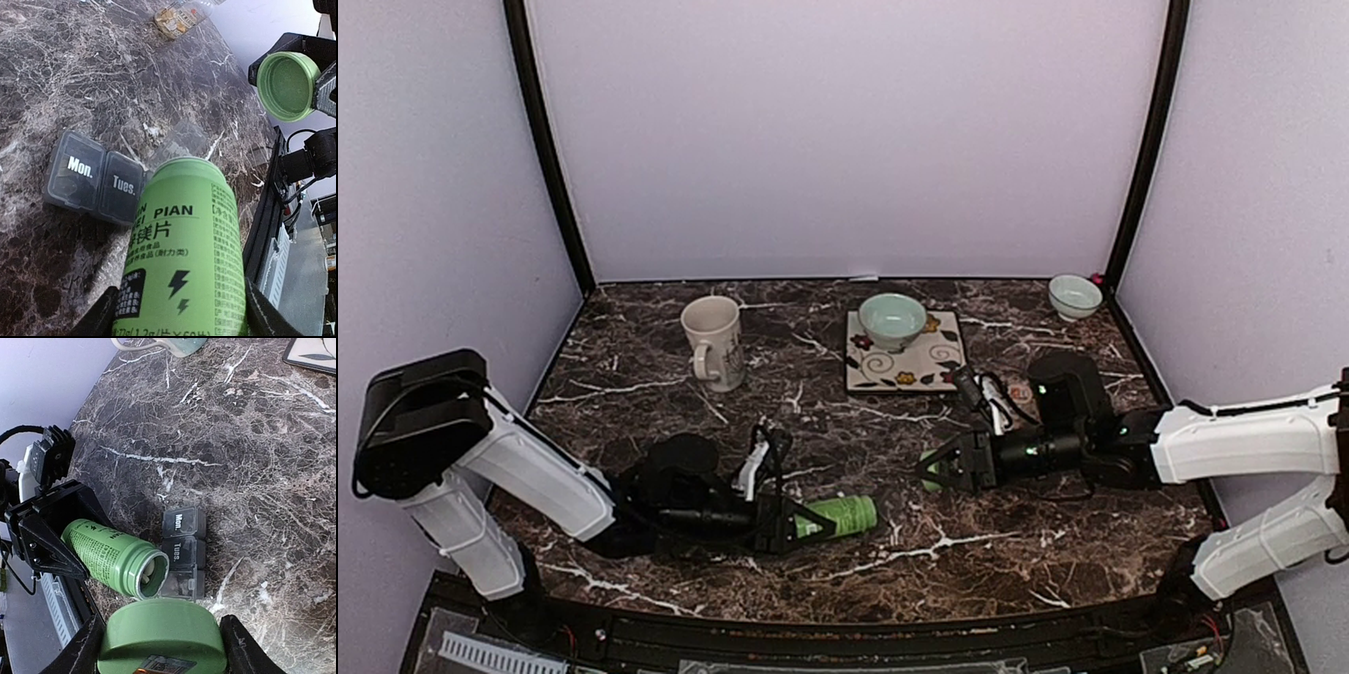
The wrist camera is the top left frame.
camera to the green pill bottle @ (181, 245) longer than camera to the spot at pixel (187, 187)? Answer in JSON.

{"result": false}

How far does the spot at pixel (297, 206) sit from the green pill bottle @ (181, 245)? Measure in meters. Answer in JSON.

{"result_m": 0.478}

how far apart the spot at pixel (220, 145) and the spot at pixel (46, 13)
Measure in meters. Answer in JSON.

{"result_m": 0.244}

how far is it the spot at pixel (266, 276) to the spot at pixel (253, 280)
Measure in meters. Answer in JSON.

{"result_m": 0.032}

I want the one farther from the camera, the spot at pixel (220, 145) or the spot at pixel (297, 206). Answer in JSON.

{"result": "spot at pixel (297, 206)"}

